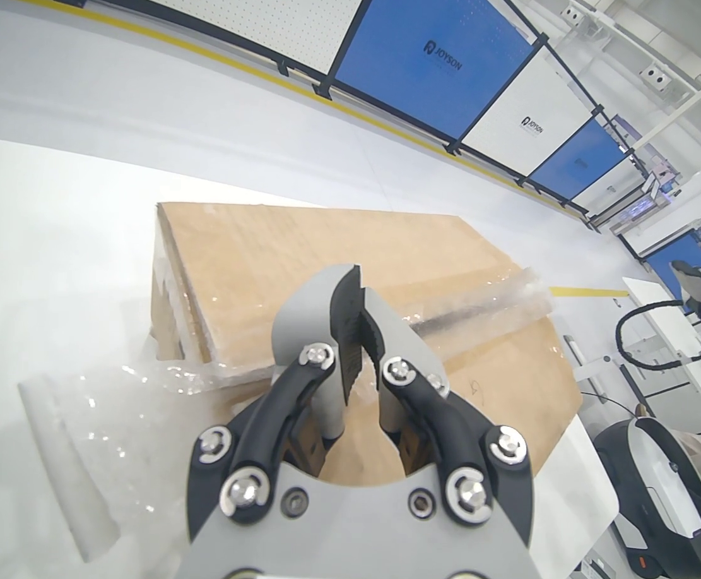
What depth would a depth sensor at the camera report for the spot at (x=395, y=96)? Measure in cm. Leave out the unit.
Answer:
236.6
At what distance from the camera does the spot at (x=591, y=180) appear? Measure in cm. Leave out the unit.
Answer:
391.5
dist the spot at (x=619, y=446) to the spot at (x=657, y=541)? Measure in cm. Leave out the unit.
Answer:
42.5
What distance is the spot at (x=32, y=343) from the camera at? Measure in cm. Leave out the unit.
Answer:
23.0
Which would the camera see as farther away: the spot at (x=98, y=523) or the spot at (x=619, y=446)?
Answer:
spot at (x=619, y=446)
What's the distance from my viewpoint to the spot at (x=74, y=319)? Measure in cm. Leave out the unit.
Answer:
25.3
